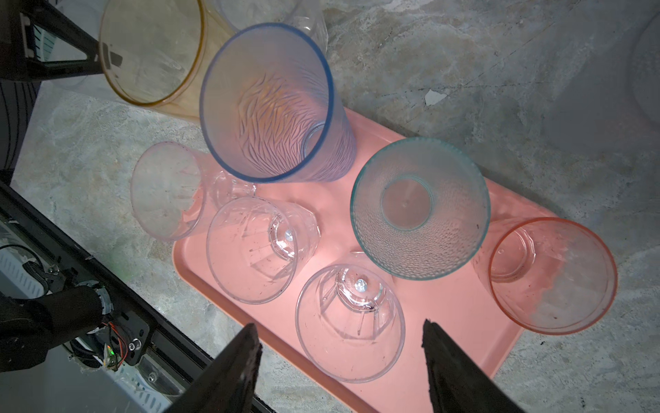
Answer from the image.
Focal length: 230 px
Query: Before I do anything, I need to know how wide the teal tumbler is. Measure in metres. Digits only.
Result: 0.078
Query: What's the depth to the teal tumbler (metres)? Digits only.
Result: 0.138
